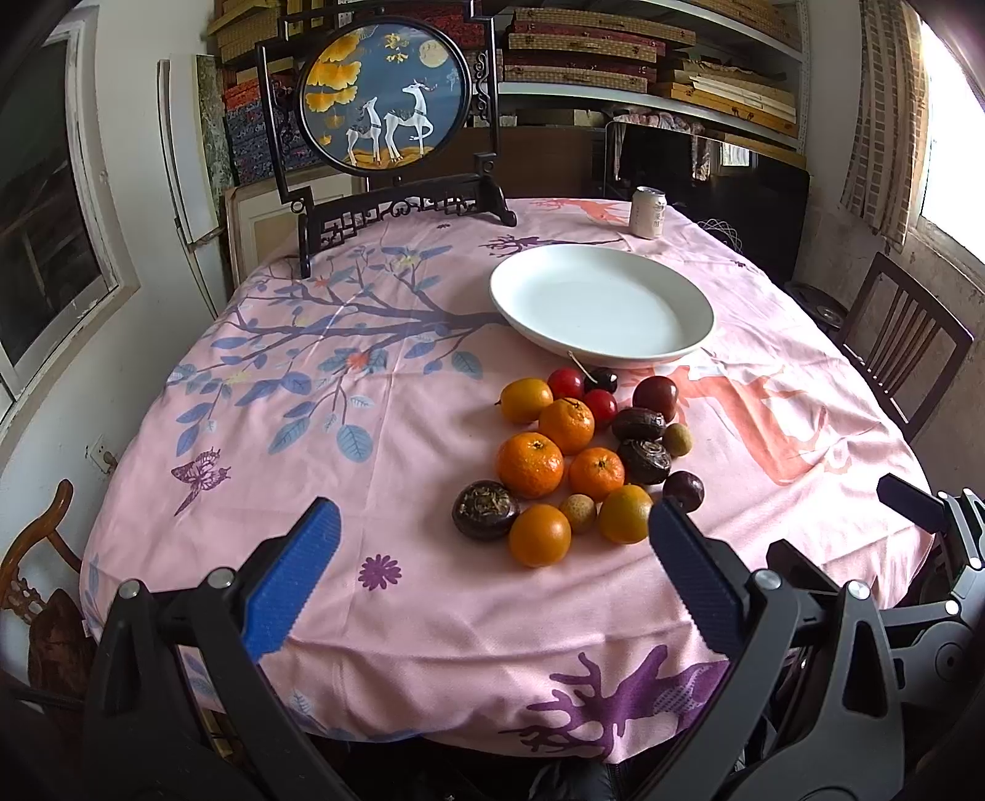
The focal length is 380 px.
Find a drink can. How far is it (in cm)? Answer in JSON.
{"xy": [647, 209], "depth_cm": 57.7}
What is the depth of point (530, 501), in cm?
24.2
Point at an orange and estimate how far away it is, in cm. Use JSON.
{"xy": [542, 532], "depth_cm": 20.0}
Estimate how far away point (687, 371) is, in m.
0.344
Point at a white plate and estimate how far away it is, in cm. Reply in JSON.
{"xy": [610, 307], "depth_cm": 41.8}
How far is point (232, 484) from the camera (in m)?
0.250
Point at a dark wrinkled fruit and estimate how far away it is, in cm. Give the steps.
Pixel: (484, 512)
Edge pixels: (470, 537), (500, 483)
Size in pixels = √((500 - 470)² + (537 - 483)²) = 62 px
Real size ≈ 3.9 cm
Depth = focal length · real size / size in pixels = 380 · 3.9 / 62 = 23.9 cm
